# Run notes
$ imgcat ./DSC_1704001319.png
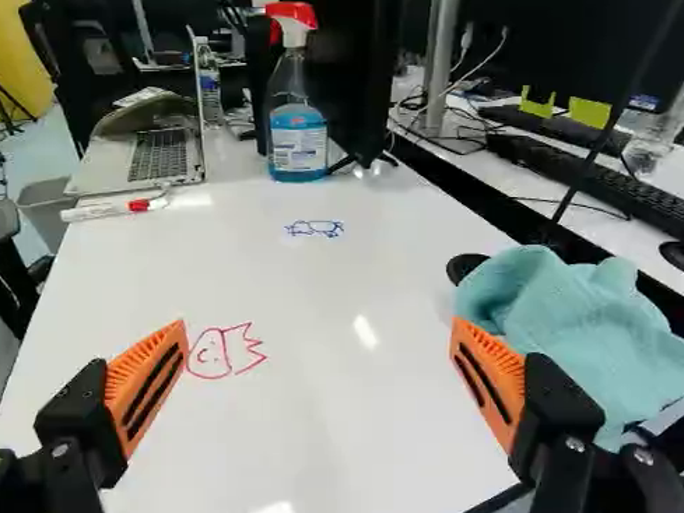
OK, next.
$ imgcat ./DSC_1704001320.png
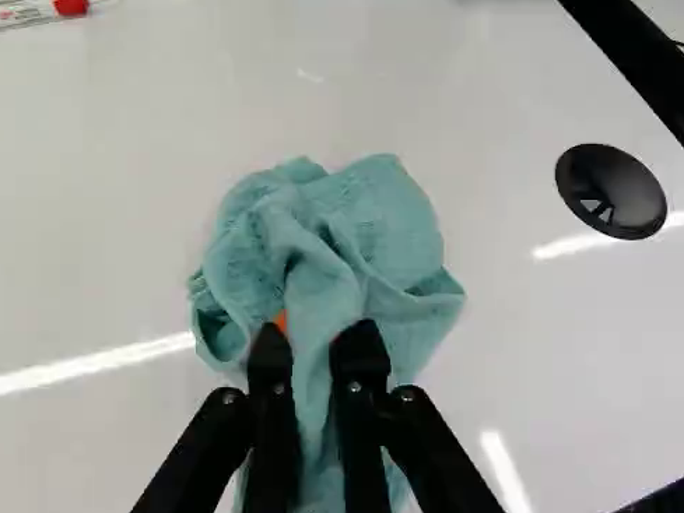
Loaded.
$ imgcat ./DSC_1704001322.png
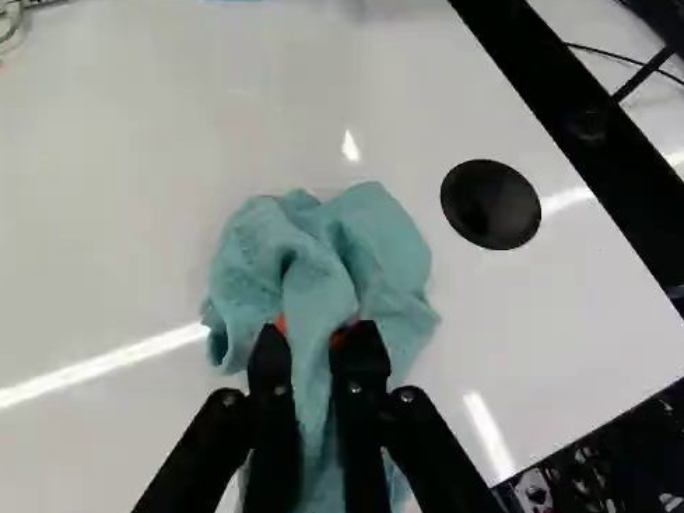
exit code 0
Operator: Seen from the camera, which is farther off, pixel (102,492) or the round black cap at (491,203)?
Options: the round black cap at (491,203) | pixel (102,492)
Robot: the round black cap at (491,203)
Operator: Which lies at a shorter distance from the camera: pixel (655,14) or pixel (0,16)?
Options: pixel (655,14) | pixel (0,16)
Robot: pixel (0,16)
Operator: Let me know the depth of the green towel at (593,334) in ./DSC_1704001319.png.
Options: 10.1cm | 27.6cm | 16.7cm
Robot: 27.6cm
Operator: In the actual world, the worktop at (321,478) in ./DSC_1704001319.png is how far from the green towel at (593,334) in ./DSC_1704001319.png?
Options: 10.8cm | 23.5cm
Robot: 23.5cm
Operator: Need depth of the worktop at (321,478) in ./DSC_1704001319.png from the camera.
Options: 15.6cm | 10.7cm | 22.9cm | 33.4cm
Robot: 22.9cm
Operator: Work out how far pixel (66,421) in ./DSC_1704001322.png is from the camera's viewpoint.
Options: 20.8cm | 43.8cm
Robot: 20.8cm
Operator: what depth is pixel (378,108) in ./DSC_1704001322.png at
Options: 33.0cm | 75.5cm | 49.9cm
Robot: 33.0cm
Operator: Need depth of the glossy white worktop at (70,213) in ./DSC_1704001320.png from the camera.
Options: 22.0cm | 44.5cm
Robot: 22.0cm
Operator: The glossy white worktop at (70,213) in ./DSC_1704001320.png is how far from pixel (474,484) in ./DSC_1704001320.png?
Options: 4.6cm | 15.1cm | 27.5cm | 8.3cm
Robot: 27.5cm
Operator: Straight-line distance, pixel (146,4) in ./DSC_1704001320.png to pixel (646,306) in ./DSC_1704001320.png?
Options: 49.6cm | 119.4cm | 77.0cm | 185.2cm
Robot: 49.6cm
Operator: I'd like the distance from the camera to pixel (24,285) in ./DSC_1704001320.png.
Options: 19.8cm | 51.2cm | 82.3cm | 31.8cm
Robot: 19.8cm
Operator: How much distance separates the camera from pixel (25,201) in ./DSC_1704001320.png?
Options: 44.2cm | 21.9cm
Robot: 21.9cm
